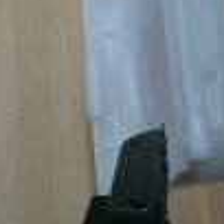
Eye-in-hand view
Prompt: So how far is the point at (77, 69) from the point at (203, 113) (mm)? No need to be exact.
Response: 127 millimeters

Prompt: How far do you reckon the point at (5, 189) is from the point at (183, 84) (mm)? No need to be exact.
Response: 131 millimeters

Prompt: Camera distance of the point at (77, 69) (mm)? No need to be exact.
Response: 199 millimeters

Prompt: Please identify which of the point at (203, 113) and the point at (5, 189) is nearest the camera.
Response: the point at (203, 113)

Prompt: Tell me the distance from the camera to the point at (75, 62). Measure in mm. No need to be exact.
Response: 200 millimeters

